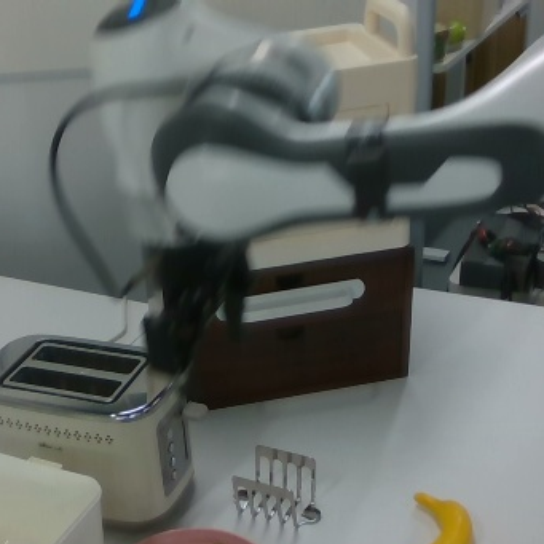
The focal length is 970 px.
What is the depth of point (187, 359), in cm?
86.2
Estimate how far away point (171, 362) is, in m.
0.841
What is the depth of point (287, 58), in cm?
67.4
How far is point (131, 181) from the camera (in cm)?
76.1
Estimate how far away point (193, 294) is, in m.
0.844
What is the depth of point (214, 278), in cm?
82.2
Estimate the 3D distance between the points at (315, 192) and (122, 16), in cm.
20.1
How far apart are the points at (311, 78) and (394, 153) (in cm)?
12.0
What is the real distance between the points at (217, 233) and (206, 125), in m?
0.075
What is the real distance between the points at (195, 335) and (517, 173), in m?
0.343
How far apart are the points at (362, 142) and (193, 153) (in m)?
0.106
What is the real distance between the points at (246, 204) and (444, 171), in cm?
12.5
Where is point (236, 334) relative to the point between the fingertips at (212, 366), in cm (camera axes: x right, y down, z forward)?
2.4, -3.1, 1.9
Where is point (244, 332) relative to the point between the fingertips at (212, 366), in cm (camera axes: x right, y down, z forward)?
3.1, -3.3, 1.3
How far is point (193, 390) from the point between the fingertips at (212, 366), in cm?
5.0
